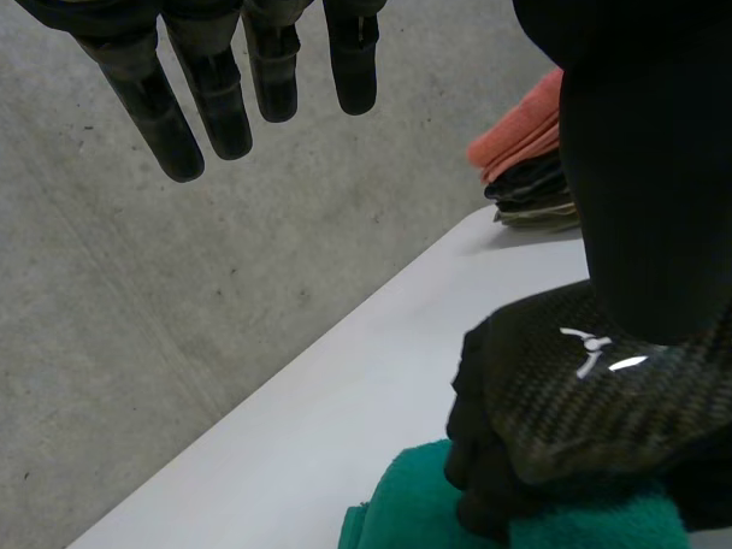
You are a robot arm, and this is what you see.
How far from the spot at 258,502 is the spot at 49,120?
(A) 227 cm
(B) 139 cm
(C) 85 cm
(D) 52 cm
(D) 52 cm

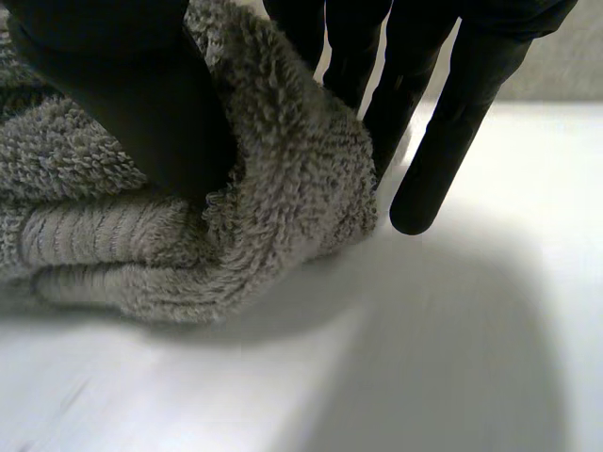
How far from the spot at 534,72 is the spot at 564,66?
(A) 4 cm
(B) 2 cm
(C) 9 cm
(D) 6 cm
(A) 4 cm

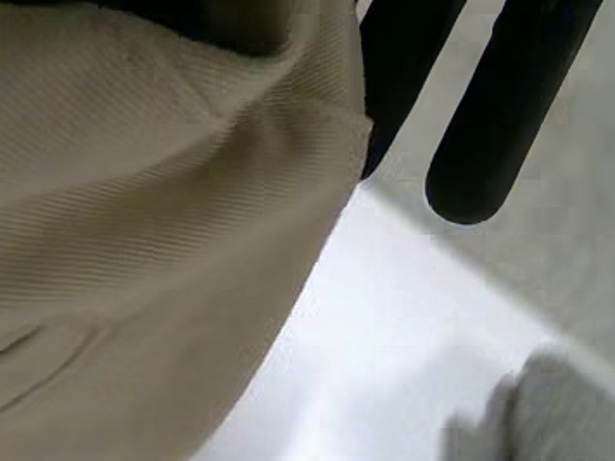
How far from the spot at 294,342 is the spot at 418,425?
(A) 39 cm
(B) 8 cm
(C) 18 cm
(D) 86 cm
(B) 8 cm

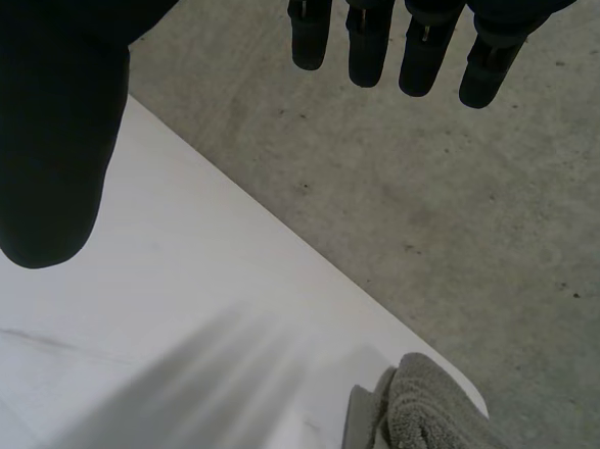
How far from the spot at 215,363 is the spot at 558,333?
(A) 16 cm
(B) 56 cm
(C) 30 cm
(B) 56 cm

